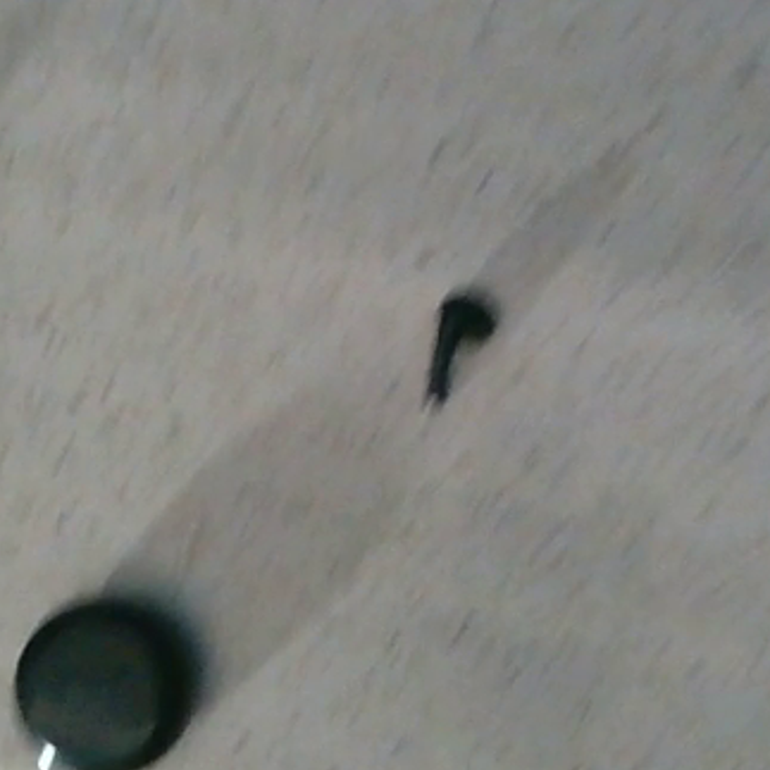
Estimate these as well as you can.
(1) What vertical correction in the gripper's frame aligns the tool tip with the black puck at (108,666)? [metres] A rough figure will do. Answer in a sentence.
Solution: The up/down move of the end effector in its own frame that lines it up with the black puck at (108,666) is 0.11 metres down.
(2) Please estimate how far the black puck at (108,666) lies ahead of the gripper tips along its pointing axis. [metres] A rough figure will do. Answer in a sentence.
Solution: Along the gripper's pointing direction, the black puck at (108,666) lies ahead of the fingertips by 0.12 metres.
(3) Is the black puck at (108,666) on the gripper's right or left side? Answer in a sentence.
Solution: To bring the tool in line with the black puck at (108,666), nudge it left.
